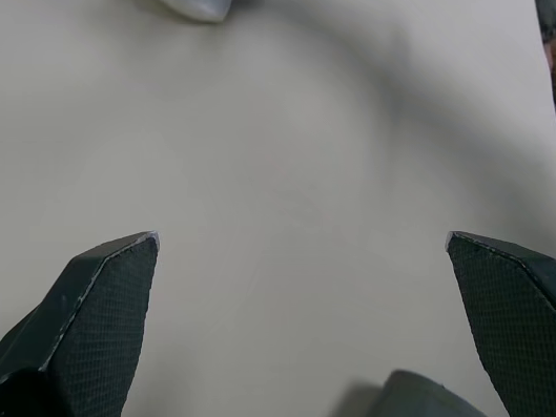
Work out how far the point at (424, 390) is from the camera's viewpoint. I need it in inches.
around 6.5 inches
Which one is more distant from the lens: the point at (430, 382) or the point at (345, 186)?
the point at (345, 186)
Distance of the point at (535, 36) from camera < 8 inches?
no
